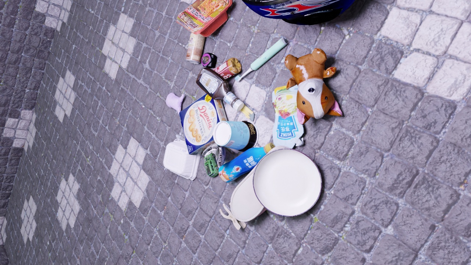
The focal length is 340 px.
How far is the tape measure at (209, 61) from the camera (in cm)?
127.6
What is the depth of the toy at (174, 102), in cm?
139.7
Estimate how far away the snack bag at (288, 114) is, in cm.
101.2
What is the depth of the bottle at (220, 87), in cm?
116.2
